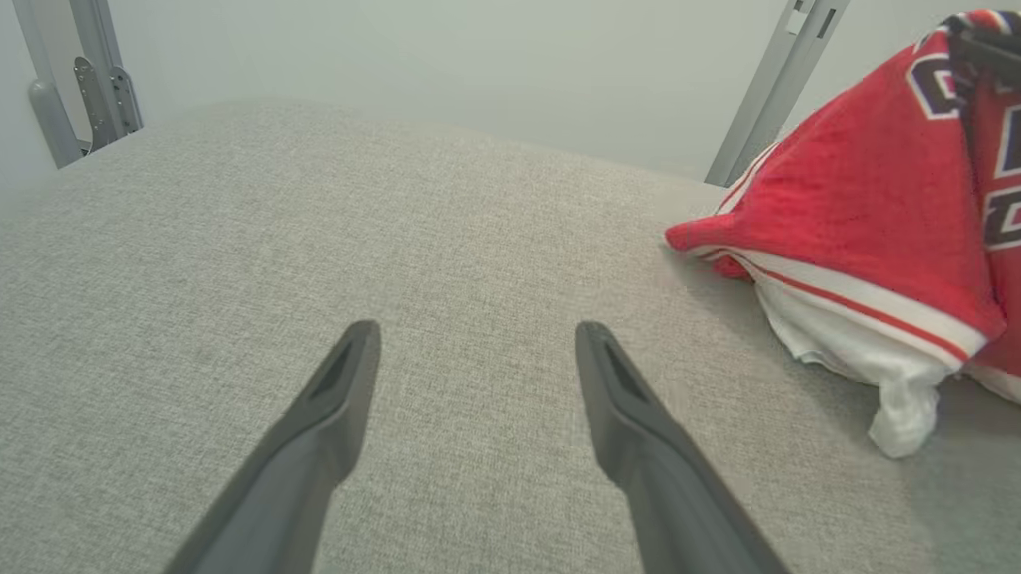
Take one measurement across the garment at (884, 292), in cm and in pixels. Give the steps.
Physical size ~ 16.2 cm
Endpoints: (867, 76), (898, 456)
Size in the image = sqrt((898 - 867)**2 + (456 - 76)**2) = 381 px
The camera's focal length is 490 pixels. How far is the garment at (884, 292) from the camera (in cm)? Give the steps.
Depth = focal length * physical size / size in the image = 490 * 16.2 / 381 = 20.8 cm
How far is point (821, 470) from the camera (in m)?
0.198
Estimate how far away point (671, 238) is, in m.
0.299
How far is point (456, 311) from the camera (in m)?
0.240
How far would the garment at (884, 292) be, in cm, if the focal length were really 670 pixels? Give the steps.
Depth = focal length * physical size / size in the image = 670 * 16.2 / 381 = 28.5 cm
